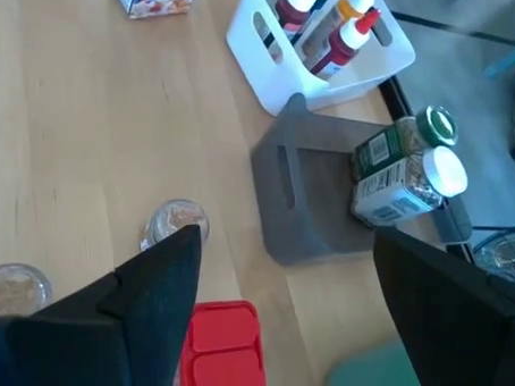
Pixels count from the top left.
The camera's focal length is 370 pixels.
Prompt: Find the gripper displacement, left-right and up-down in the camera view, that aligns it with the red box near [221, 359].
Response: Left by 29mm, down by 105mm

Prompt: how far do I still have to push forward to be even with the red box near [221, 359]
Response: 56mm

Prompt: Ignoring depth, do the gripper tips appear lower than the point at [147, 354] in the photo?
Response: No

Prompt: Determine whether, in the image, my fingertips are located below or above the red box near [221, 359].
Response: Above

